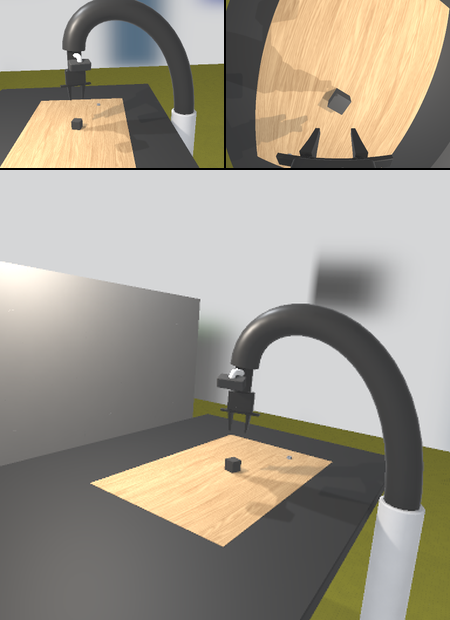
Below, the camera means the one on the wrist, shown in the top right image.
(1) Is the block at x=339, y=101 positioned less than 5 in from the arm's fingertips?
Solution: yes
